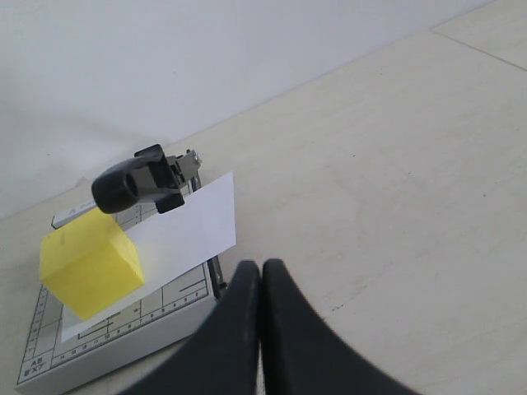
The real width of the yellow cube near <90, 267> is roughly 0.079 meters.
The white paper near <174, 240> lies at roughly 0.393 meters from the camera.
